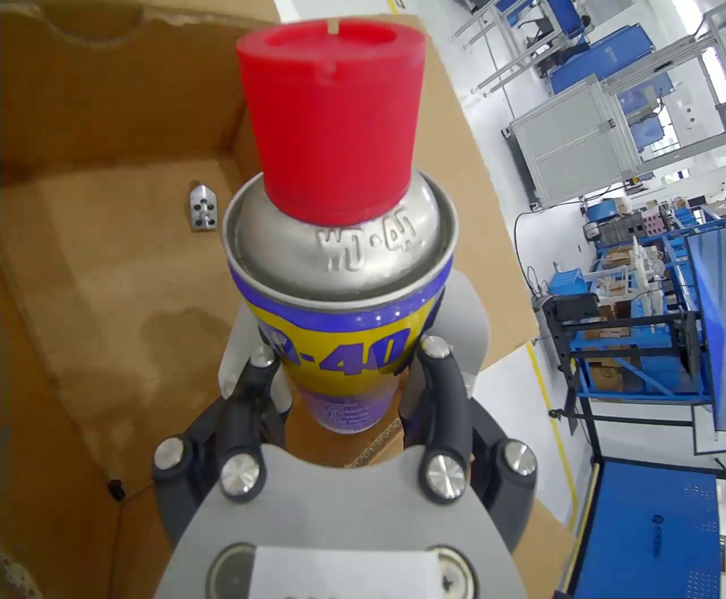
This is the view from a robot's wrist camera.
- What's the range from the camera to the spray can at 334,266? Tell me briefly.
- 6.1 cm from the camera.
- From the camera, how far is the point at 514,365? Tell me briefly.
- 187.1 cm.
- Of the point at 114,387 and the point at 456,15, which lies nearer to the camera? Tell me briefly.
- Going with the point at 114,387.
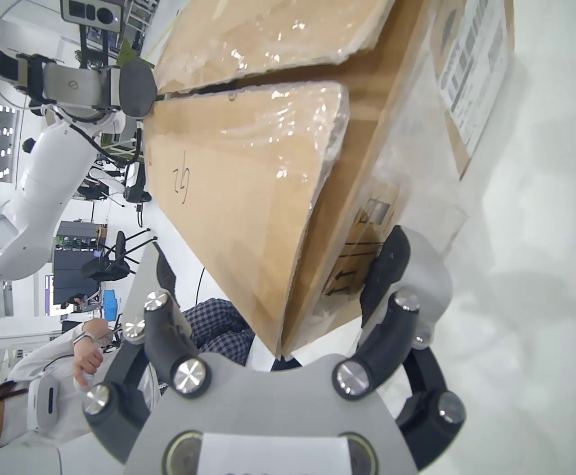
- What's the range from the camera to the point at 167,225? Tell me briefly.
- 254.4 cm from the camera.
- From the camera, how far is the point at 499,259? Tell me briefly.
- 15.5 cm.
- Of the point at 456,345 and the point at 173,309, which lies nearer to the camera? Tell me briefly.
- Going with the point at 173,309.
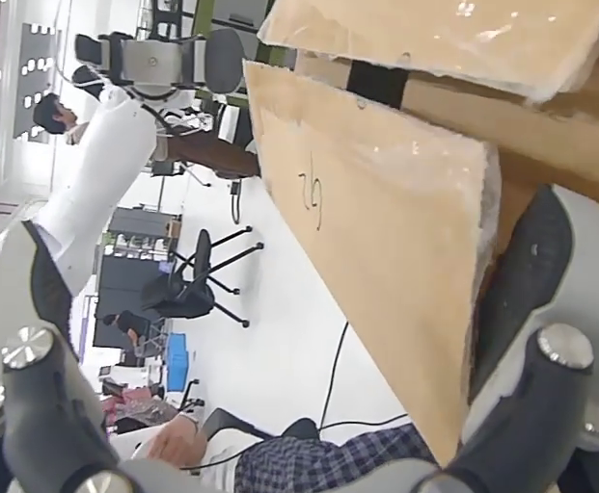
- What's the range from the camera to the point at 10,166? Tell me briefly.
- 613.8 cm from the camera.
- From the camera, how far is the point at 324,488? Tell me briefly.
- 70.4 cm.
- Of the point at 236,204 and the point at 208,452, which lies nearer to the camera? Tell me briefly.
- Going with the point at 208,452.
